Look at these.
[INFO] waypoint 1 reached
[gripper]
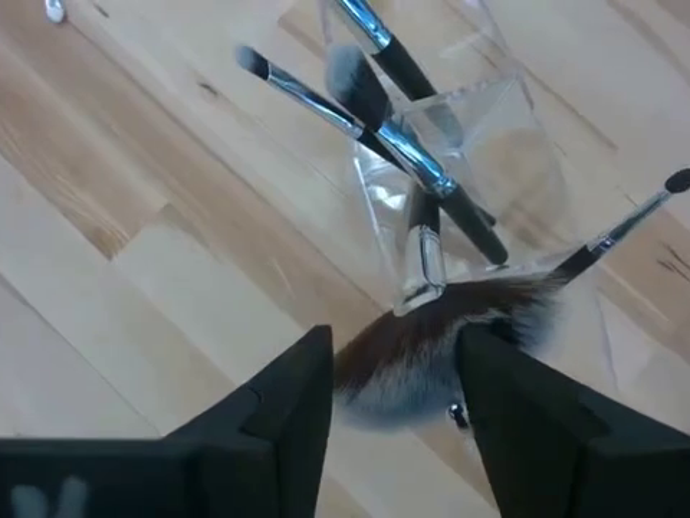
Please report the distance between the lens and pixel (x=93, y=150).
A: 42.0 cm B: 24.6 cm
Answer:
B
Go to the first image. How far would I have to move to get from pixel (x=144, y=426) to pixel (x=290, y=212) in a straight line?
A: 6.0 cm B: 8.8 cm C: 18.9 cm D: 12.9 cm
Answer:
D
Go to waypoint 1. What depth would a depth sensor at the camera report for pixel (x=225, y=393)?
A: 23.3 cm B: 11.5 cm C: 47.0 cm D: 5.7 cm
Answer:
A
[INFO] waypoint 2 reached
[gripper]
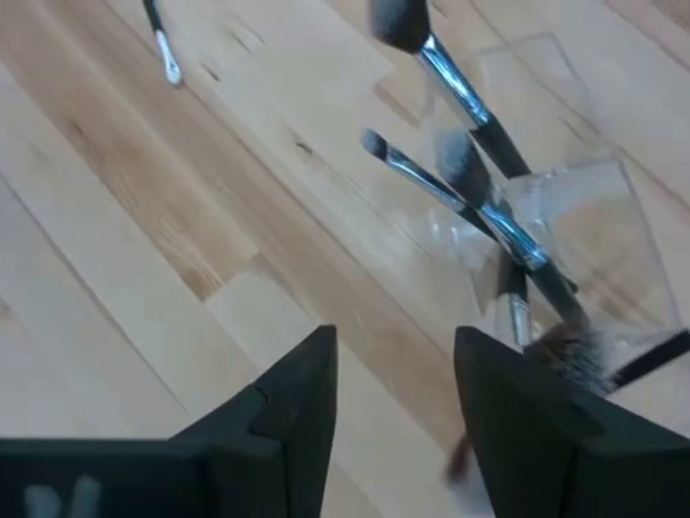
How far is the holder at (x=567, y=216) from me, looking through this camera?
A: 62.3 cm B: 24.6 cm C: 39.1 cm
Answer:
B
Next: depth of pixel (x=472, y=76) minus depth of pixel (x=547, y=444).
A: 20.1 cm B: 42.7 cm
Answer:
A
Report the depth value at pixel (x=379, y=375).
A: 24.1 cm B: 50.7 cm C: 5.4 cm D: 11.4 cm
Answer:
A
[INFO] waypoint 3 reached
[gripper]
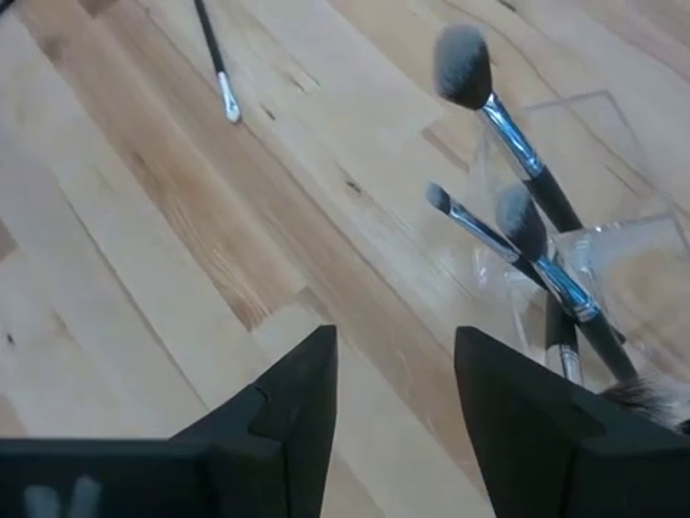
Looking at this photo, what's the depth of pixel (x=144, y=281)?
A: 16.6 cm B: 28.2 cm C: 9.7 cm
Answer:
B
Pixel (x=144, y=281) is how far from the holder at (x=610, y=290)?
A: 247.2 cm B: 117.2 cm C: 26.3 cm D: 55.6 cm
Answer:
C
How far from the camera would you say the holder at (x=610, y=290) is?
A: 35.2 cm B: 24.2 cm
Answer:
B
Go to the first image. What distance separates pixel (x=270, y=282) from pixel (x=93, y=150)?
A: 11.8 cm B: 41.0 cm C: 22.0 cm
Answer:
A
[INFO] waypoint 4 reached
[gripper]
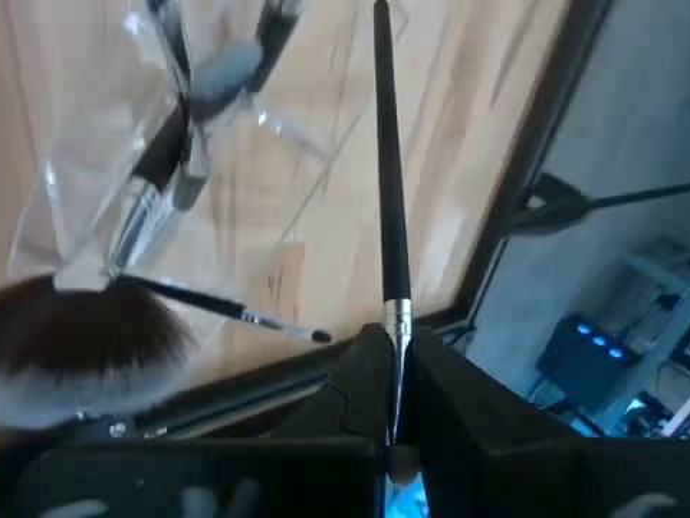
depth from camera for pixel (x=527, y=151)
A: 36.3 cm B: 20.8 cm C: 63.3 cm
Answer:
A
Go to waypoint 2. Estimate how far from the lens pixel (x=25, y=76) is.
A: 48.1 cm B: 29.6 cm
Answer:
B
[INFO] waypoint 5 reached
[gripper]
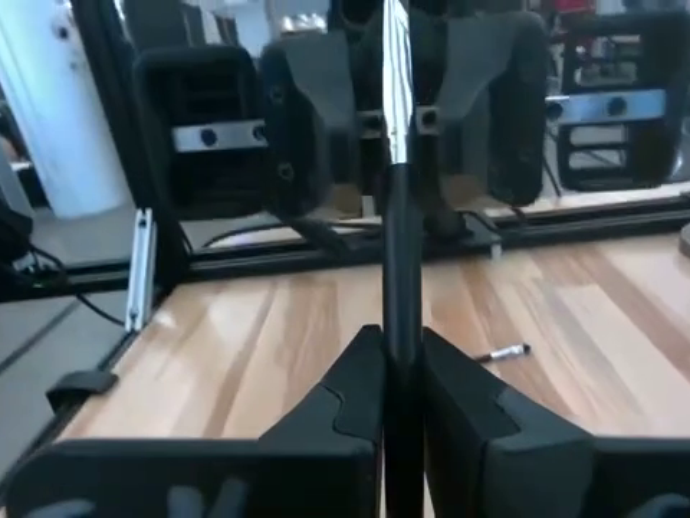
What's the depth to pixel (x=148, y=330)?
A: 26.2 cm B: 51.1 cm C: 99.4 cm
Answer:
B
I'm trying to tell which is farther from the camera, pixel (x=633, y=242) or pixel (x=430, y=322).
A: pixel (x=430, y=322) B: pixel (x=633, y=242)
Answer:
B
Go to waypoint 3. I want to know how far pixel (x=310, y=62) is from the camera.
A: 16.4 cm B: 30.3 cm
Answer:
B
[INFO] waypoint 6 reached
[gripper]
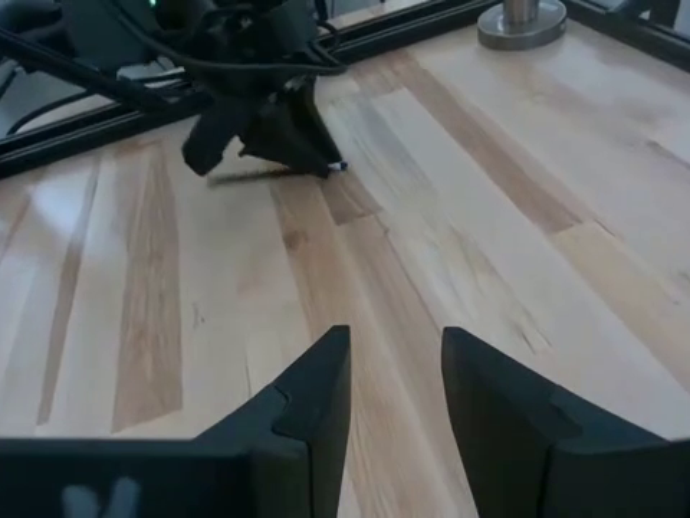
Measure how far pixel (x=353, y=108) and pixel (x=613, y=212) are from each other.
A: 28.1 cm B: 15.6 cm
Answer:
A
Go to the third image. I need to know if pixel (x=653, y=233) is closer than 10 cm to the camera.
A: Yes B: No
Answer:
B
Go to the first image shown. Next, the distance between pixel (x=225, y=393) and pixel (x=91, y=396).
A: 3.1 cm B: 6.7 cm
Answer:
B
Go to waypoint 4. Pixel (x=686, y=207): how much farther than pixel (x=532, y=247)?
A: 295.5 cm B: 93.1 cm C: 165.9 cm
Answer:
B
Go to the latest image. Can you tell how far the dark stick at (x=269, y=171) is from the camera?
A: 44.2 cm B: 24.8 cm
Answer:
A
